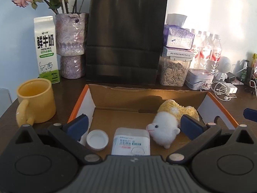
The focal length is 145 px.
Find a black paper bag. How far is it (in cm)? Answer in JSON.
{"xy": [126, 38], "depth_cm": 46.8}
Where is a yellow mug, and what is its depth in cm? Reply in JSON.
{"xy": [37, 101], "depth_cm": 26.0}
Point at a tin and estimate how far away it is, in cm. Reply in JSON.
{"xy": [199, 78], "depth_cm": 52.2}
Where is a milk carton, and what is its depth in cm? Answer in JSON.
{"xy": [46, 49], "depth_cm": 40.2}
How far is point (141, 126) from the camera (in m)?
0.330
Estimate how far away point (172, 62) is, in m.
0.506
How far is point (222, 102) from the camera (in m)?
0.468
